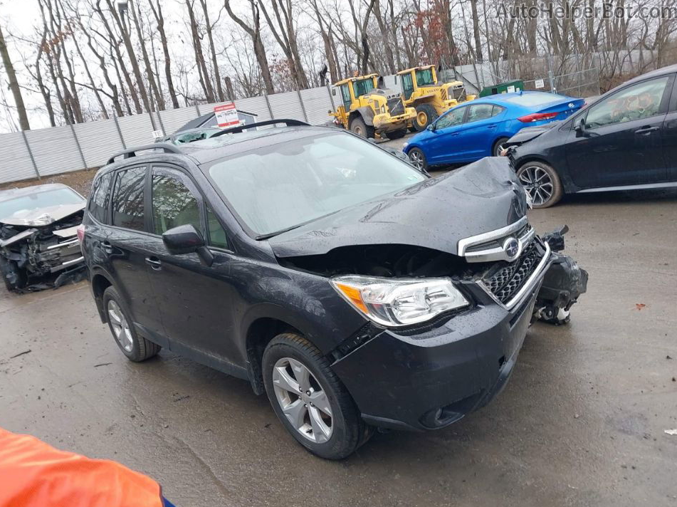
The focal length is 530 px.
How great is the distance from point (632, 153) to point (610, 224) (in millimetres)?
923

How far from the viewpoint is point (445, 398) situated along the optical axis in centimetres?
255

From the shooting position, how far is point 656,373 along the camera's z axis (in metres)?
3.34

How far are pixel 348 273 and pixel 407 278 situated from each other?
1.00 feet

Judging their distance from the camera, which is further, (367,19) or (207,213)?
(367,19)

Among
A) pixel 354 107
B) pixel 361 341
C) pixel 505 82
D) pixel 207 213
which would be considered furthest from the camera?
pixel 505 82

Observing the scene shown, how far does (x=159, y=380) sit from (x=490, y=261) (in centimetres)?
325

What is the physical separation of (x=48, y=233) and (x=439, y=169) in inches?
330

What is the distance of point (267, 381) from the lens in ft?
10.6

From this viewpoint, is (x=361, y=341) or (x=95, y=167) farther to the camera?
(x=95, y=167)

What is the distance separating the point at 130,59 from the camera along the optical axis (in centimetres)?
3489

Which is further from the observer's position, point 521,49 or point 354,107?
point 521,49

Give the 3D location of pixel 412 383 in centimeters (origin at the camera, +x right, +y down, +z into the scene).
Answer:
(35, 61, 251)

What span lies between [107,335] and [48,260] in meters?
3.58

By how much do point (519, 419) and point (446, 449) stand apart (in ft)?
1.64

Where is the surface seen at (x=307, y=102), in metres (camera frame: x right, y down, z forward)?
(-2.00, -9.61, 33.70)

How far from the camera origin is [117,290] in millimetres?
4775

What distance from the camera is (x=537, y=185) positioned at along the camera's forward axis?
7734 millimetres

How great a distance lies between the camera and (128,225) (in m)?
4.43

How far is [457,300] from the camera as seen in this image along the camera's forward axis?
104 inches

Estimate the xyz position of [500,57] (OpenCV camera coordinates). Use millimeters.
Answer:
(11639, -14071, 37824)

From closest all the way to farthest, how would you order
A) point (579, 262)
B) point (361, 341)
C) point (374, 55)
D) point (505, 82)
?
point (361, 341), point (579, 262), point (505, 82), point (374, 55)

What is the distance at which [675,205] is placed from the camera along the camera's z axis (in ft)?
21.6
